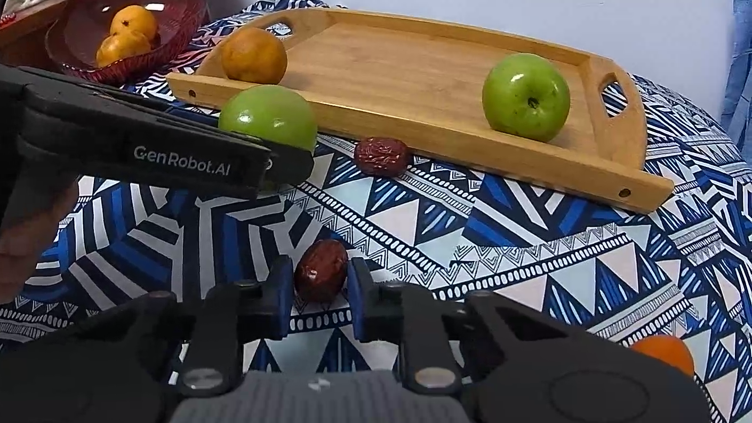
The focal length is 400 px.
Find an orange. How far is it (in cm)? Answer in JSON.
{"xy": [252, 53], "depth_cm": 27.4}
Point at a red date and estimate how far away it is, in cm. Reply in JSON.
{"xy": [320, 270], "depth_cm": 14.8}
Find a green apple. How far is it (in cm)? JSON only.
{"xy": [525, 92], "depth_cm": 20.1}
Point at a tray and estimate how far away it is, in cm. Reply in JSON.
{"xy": [374, 74], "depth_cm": 33.0}
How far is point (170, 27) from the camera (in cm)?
47.7
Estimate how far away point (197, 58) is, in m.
0.44
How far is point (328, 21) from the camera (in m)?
0.47
